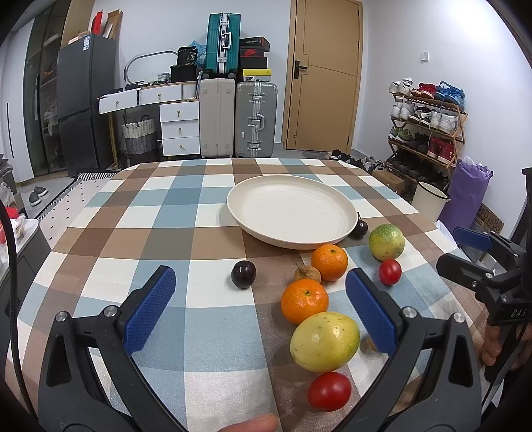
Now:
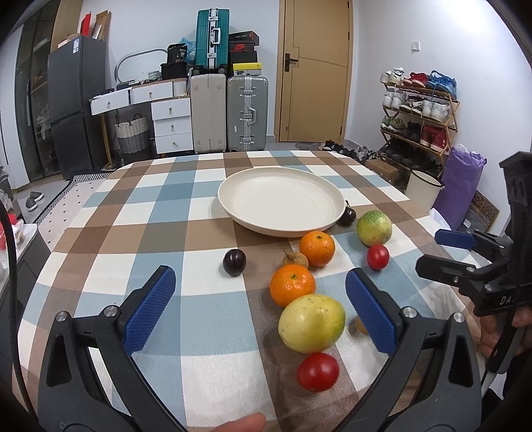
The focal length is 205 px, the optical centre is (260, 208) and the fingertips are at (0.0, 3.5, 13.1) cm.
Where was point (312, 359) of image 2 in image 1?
[324, 378]
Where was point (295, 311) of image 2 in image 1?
[310, 330]
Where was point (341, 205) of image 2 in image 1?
[353, 217]
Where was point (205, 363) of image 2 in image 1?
[210, 379]
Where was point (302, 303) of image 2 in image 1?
[317, 322]
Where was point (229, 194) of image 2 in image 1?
[239, 201]
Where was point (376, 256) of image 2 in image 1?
[388, 271]
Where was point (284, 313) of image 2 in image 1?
[297, 331]
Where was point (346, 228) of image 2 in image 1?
[357, 240]
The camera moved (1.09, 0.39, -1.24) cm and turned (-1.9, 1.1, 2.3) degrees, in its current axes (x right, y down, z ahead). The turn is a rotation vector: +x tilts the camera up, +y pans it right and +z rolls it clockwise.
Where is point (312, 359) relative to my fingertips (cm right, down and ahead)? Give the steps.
In image 1: (324, 378)
Lens distortion: too large to triangulate
Depth ~ 13.0 cm
Right of the camera ~ 4.2 cm
Down from the camera ~ 12.4 cm
From the fingertips = (right, down, depth) - fingertips = (4.2, 12.4, 13.0) - (0.0, 3.5, 13.1) = (4.2, 8.9, -0.1) cm
Between the fingers? no
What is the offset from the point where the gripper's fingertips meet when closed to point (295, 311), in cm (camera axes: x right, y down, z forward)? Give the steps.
In image 1: (310, 330)
Lens distortion: too large to triangulate
Depth ~ 15.1 cm
Right of the camera ~ 2.9 cm
Down from the camera ~ 8.4 cm
From the fingertips = (right, down, depth) - fingertips = (2.9, 8.4, 15.1) - (0.0, 3.5, 13.1) = (2.9, 4.9, 2.0) cm
Between the fingers? no
